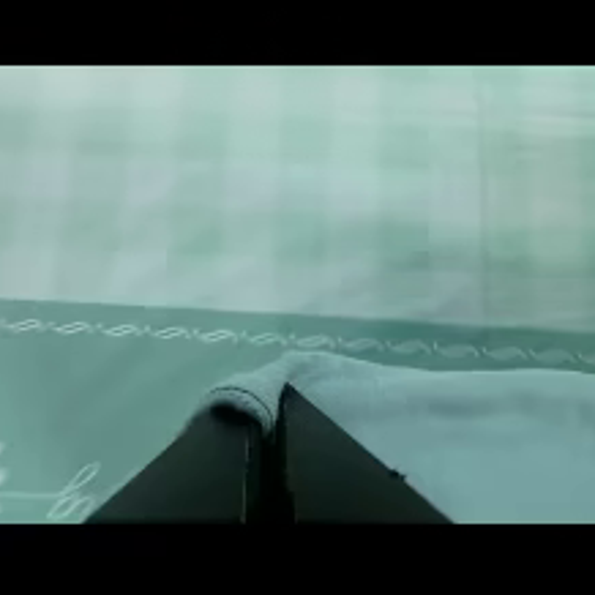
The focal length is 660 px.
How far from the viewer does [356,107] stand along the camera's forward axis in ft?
1.72

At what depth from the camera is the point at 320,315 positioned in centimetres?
48.0

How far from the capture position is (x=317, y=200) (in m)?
0.50

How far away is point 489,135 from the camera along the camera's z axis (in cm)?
52.5

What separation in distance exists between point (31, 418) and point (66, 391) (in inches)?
1.18

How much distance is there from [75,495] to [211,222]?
217mm

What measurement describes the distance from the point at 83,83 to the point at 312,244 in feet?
0.72

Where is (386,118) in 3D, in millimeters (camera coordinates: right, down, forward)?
(70, -142, 525)

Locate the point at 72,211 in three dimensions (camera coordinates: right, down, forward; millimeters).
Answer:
(-168, -64, 486)

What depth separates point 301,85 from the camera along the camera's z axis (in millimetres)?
521

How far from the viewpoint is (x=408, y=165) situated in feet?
1.69

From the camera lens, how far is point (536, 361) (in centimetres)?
47.8

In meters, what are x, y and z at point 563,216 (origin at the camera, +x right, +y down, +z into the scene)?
(0.204, -0.062, 0.509)

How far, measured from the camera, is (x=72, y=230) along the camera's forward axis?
0.48 m

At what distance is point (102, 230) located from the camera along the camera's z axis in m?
0.48

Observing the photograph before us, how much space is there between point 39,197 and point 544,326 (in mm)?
386

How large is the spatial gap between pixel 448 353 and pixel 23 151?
354 mm

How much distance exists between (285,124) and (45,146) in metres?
0.19
